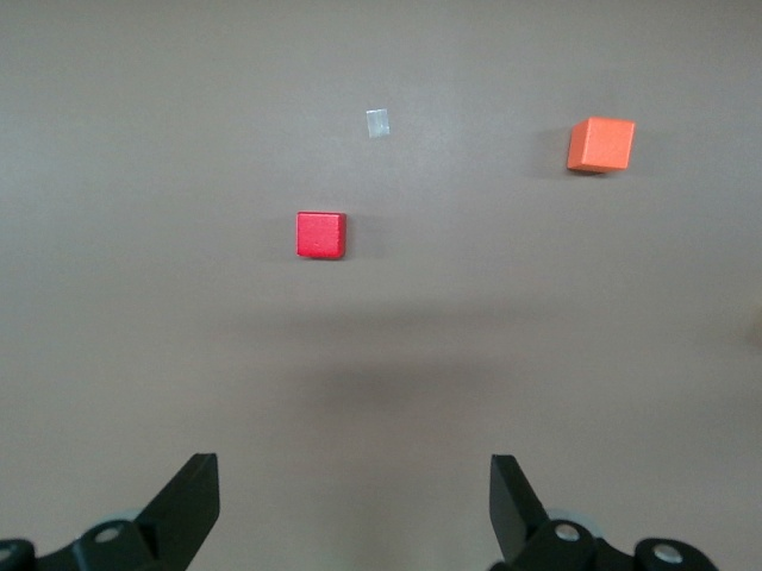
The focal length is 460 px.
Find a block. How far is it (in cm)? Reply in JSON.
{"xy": [601, 139], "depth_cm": 47.9}
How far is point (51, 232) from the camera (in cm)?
56.0
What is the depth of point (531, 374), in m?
0.580
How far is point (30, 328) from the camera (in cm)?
58.4
